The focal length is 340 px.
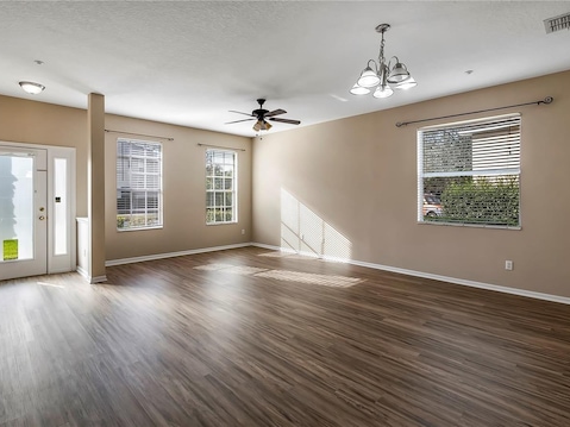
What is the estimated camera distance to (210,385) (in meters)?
2.28

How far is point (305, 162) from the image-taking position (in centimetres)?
724

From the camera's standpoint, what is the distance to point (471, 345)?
3014 mm

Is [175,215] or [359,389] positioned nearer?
[359,389]

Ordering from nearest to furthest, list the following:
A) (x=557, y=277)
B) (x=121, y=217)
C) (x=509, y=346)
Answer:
1. (x=509, y=346)
2. (x=557, y=277)
3. (x=121, y=217)

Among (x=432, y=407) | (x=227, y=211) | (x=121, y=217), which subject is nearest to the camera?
(x=432, y=407)

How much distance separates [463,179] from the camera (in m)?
5.08

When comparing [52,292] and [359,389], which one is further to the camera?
[52,292]

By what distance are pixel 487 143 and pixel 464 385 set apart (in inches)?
143

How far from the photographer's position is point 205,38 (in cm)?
321

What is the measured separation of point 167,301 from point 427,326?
2910 mm

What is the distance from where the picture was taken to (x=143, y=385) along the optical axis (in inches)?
89.0

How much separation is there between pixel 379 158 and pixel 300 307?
324 centimetres

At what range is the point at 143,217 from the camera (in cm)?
655

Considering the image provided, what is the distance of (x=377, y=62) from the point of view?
3.82 meters

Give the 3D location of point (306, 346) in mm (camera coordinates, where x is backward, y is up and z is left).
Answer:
(-2913, -1140, -177)

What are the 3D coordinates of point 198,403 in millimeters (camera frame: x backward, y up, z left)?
(-2081, -1182, 543)

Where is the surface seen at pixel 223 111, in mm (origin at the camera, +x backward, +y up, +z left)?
(-5868, 1785, 1089)

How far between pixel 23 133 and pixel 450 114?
6421 mm

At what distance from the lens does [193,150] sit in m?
7.23

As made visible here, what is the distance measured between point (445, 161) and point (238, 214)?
15.5ft

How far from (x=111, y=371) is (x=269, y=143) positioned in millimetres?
6299

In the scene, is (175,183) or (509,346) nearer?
(509,346)
